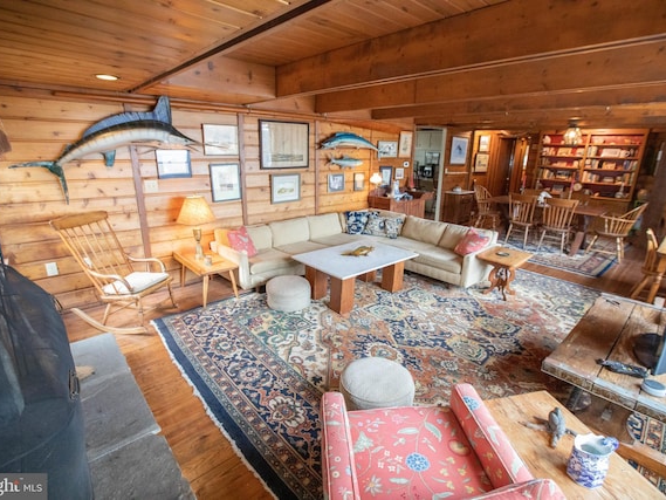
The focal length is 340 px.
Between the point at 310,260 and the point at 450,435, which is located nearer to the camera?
the point at 450,435

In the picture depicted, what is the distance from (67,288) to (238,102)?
262 centimetres

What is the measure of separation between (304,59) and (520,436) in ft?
10.1

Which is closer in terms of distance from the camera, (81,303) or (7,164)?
(7,164)

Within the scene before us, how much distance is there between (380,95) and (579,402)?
10.5 ft

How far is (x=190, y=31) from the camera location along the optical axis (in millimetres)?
1555

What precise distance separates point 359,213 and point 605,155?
236 inches

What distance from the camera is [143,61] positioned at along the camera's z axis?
2130 mm

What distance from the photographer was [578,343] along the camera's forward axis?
211 centimetres

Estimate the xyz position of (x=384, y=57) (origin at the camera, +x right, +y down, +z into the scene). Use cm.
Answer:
(36, -131, 230)

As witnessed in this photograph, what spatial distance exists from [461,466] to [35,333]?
1640 mm

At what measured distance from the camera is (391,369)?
206cm

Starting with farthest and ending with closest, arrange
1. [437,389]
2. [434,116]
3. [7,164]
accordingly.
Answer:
[434,116] > [7,164] > [437,389]

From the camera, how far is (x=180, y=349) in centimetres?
283

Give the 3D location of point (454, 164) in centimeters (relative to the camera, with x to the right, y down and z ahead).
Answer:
(281, -197, 769)

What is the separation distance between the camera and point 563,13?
5.10ft

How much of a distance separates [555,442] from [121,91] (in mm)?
4142

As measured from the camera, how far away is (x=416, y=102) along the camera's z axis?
337 cm

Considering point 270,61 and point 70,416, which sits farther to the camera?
point 270,61

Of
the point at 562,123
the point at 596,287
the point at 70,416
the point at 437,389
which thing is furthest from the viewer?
the point at 562,123

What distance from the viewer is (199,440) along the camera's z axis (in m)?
1.98

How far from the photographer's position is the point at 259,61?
3120 mm

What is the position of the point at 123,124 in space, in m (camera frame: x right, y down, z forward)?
(-1.98, -1.19, 3.24)
